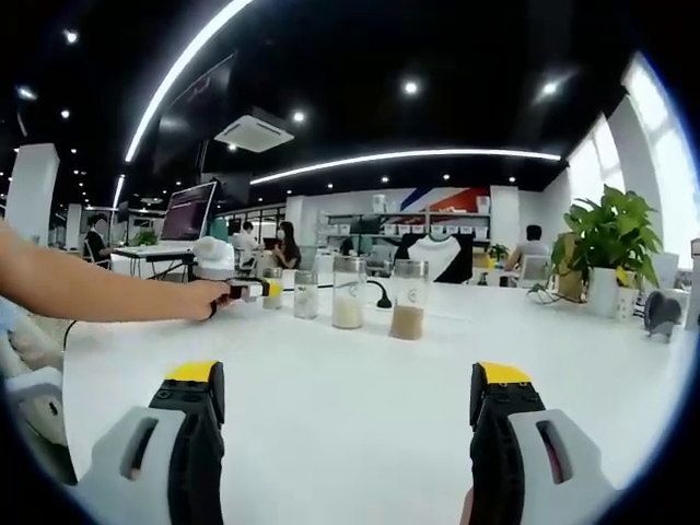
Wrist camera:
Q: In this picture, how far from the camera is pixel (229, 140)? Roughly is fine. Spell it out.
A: Nine feet
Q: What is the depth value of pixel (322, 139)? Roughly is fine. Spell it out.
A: Twelve feet
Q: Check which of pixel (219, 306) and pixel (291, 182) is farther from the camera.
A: Pixel (291, 182)
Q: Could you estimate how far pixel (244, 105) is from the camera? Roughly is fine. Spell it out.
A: Eight feet
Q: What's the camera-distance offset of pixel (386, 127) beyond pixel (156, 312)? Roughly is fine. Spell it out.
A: Ten feet
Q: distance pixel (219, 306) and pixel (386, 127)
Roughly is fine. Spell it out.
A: Twelve feet
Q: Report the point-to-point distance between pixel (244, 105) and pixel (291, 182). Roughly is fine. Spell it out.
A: Ten feet
